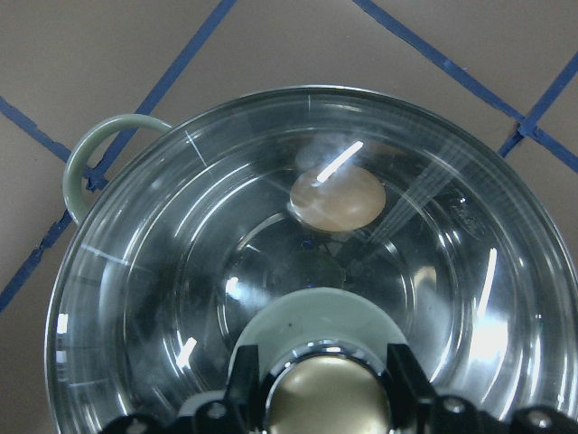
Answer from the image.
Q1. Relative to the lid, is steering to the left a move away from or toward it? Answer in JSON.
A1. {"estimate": "toward"}

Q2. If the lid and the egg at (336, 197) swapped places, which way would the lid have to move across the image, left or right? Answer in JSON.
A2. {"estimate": "right"}

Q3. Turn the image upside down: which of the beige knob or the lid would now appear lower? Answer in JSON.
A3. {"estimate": "the lid"}

